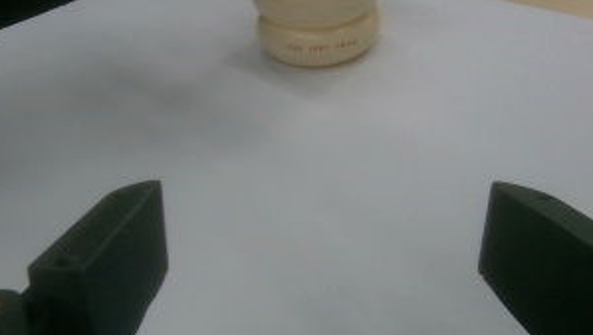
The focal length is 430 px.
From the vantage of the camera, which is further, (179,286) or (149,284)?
(179,286)

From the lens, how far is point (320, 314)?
0.640ft

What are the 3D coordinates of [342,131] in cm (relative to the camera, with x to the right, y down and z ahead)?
(3.0, -2.4, 28.7)

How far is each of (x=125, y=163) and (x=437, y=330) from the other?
210mm

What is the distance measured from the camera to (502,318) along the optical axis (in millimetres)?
187

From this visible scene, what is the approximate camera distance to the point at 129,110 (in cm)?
32.5

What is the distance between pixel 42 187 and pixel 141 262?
22.7 cm

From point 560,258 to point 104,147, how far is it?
0.283 meters

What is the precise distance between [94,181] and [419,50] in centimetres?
26.6

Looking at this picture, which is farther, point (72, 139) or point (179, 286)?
point (72, 139)

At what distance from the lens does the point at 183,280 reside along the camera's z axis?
21.3 cm

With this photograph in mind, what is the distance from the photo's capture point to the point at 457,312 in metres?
0.190

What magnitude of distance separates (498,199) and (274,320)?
0.127 metres

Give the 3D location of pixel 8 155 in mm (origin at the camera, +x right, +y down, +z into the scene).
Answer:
(-203, -8, 296)

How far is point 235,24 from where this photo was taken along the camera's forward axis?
0.417 m

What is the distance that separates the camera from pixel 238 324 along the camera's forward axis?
194 mm

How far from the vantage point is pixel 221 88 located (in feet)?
1.105

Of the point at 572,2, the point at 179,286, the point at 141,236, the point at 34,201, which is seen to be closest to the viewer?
the point at 141,236

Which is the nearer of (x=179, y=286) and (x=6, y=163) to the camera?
(x=179, y=286)

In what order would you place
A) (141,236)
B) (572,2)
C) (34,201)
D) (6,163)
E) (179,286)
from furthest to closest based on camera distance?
(572,2) > (6,163) > (34,201) > (179,286) > (141,236)

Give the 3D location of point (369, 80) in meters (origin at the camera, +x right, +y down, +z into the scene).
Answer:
(0.055, -0.066, 0.330)

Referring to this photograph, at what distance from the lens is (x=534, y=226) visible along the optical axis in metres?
0.087

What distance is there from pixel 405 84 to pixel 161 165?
18.4 cm
